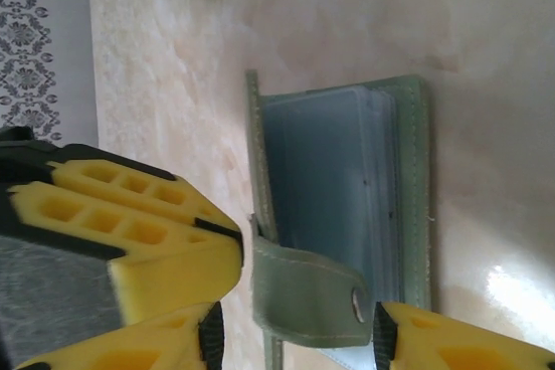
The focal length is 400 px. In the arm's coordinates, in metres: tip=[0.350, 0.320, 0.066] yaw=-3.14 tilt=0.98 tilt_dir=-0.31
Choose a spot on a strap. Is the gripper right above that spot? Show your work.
Strap: pixel (312, 293)
Spot straight below the gripper: (424, 270)
Error right in the image ≈ -0.010 m
Error up in the image ≈ -0.001 m
Image right, in the arm's axes = (cos(yaw), sin(yaw)) = (cos(-3.14), sin(-3.14)) = (-1.000, -0.002)
Image up, in the arm's axes = (-sin(yaw), cos(yaw)) = (0.002, -1.000)
Move = error right × image right + error up × image up = -0.010 × (-1.000, -0.002) + (-0.001) × (0.002, -1.000) = (0.010, 0.001) m
New position = tip + move = (0.350, 0.320) + (0.010, 0.001) = (0.360, 0.321) m
Distance to move = √(0.010² + 0.001²) = 0.010 m
Lined up (within 0.02 m)? 0.010 < 0.02, so yes
